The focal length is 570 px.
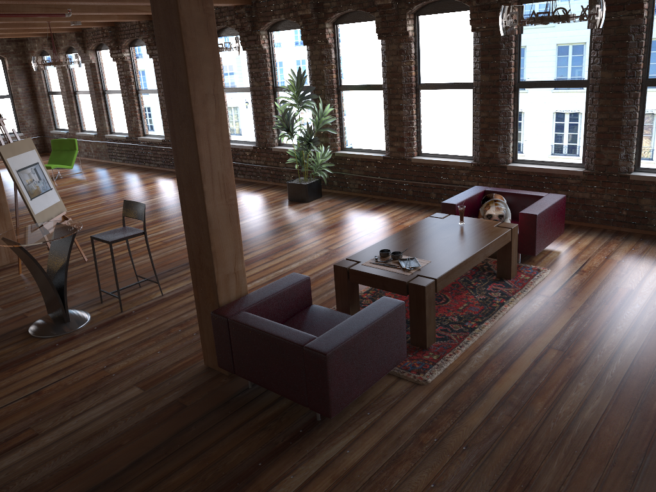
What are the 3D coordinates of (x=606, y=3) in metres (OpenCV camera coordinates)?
(3.04, -2.36, 6.20)

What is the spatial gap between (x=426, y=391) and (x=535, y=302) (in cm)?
173

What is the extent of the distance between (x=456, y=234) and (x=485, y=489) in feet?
8.78

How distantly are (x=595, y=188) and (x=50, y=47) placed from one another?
1318 cm

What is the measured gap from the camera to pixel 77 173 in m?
13.0

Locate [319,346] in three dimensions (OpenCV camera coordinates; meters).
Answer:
(-0.05, 0.76, 3.41)

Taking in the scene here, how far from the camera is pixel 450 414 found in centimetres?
366

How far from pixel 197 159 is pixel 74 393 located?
6.58ft

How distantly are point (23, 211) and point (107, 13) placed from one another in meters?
3.68

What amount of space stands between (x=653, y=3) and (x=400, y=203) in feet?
13.2

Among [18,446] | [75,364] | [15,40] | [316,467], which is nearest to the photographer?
[316,467]

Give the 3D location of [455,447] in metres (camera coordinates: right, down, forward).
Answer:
(0.76, 1.35, 3.35)

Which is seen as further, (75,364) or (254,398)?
(75,364)

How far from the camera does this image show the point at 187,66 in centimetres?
364

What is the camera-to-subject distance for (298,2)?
8710mm

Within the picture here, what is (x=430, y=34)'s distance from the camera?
7893mm

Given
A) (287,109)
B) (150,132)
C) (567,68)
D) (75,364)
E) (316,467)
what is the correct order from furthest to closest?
(150,132) > (287,109) > (567,68) > (75,364) > (316,467)

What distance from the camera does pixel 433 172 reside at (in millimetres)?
8222

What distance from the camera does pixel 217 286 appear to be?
4076 mm

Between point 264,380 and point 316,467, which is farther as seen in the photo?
point 264,380

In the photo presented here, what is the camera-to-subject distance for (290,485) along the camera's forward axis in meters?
3.15

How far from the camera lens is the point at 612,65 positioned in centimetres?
635
